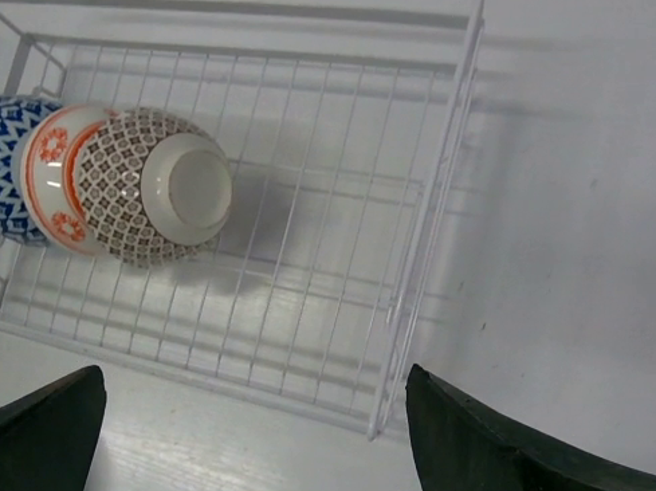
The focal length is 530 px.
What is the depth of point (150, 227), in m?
0.346
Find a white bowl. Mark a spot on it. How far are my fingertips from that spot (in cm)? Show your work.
Where the fingertips would meet: at (252, 380), depth: about 14.9 cm
White bowl: at (52, 146), depth: about 35.6 cm
Forward = object depth - fingertip depth = 35.6 - 14.9 = 20.7 cm
Right of the fingertips: about -14.3 cm
Down from the fingertips: about -13.3 cm
Straight-line distance = sqrt(forward^2 + right^2 + down^2) = sqrt(20.7^2 + (-14.3)^2 + (-13.3)^2) = 28.5 cm
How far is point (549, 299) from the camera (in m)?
0.387
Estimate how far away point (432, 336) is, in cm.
40.7
